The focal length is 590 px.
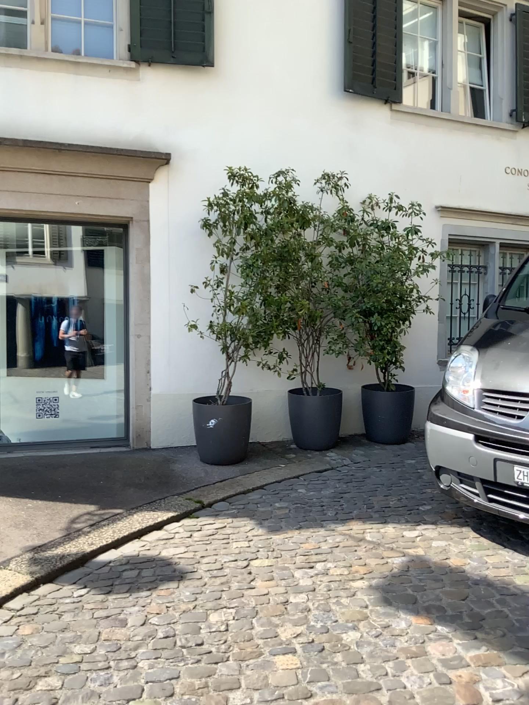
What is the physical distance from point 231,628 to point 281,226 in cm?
331

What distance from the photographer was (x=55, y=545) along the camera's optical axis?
3.37m

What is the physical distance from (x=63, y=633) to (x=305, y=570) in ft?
3.95

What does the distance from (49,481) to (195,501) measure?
1.24 meters

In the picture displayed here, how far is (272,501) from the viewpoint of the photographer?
4145mm

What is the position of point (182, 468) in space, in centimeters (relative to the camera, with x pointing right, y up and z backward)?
(-70, -98, -489)

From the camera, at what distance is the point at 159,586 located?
291 centimetres

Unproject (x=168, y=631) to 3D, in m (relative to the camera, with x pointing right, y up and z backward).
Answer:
(-0.42, -1.20, -2.51)

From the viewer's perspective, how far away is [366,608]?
2.63 meters

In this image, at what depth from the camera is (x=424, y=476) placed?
462 cm

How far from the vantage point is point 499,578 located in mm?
2900

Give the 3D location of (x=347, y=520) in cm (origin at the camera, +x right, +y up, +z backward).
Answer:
(52, -109, -376)

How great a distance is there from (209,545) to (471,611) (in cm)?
148

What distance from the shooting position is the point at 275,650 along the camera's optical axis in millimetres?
2338

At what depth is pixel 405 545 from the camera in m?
3.33

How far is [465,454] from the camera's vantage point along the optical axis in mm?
3430
